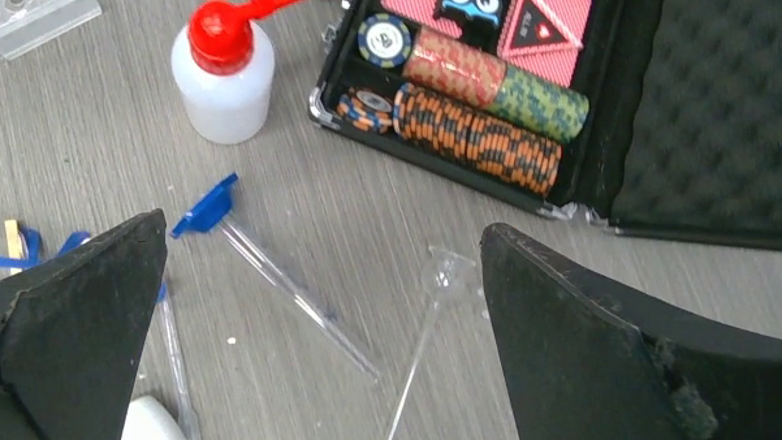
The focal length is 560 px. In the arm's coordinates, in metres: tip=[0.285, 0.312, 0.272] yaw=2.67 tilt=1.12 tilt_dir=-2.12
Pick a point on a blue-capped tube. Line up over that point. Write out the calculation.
Blue-capped tube: pixel (279, 274)
Going straight down, the gripper lands at: (265, 273)
Error right in the image ≈ 0.009 m
Error up in the image ≈ -0.001 m
Image right, in the arm's axes = (cos(yaw), sin(yaw)) = (cos(2.67), sin(2.67)) = (-0.891, 0.454)
Image up, in the arm's axes = (-sin(yaw), cos(yaw)) = (-0.454, -0.891)
Move = error right × image right + error up × image up = 0.009 × (-0.891, 0.454) + (-0.001) × (-0.454, -0.891) = (-0.008, 0.005) m
Goal = tip + move = (0.285, 0.312) + (-0.008, 0.005) = (0.277, 0.317) m
Length of the move = √((-0.008)² + 0.005²) = 0.009 m
Lined up before moving (within 0.02 m)? 0.009 < 0.02, so yes
